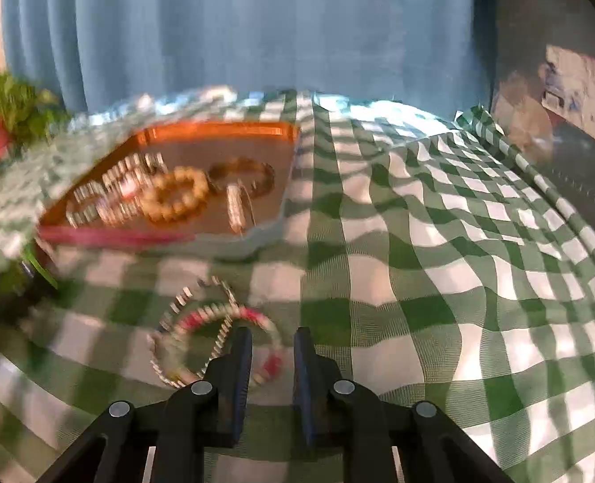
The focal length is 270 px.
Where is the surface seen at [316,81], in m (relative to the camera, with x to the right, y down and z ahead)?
(0.041, -0.298, 0.444)

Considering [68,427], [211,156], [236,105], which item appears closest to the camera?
[68,427]

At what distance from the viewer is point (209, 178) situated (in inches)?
9.48

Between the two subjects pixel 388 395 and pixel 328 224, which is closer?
pixel 388 395

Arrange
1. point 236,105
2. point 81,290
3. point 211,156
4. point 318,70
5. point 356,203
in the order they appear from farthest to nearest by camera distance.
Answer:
1. point 236,105
2. point 318,70
3. point 211,156
4. point 356,203
5. point 81,290

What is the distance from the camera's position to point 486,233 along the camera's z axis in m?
0.21

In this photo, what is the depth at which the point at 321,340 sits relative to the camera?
12.8 centimetres

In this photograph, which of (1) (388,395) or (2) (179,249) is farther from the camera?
(2) (179,249)

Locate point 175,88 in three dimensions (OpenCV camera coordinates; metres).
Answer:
(-0.261, -0.351, 0.498)

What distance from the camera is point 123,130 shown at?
40.5 centimetres

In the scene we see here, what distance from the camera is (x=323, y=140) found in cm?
33.1

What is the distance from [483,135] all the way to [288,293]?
52.5 centimetres

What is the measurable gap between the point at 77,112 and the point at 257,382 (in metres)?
0.79

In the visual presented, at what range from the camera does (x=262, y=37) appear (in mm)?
393

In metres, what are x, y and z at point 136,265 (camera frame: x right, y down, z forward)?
(-0.108, 0.014, 0.161)

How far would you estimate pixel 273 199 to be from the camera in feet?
0.75

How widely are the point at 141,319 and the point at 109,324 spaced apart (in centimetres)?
2.3

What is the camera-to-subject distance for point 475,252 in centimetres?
17.3

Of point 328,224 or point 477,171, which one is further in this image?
point 477,171

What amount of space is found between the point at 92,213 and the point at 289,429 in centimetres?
25.2

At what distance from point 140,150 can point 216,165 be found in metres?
0.17

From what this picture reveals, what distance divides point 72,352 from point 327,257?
17.1cm

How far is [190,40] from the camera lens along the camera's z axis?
437mm
